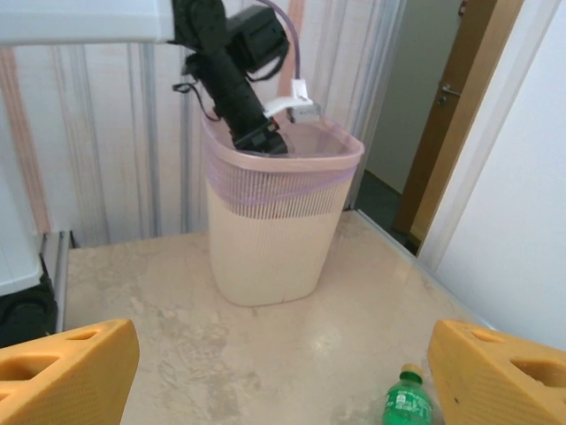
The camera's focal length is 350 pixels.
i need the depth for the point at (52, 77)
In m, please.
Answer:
0.609
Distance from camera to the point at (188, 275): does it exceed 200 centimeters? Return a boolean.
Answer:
false
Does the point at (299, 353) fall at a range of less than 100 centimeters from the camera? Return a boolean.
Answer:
true
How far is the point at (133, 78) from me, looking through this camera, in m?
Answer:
0.662
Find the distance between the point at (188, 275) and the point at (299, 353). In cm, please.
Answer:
26.6
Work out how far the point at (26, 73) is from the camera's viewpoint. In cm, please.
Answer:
59.0
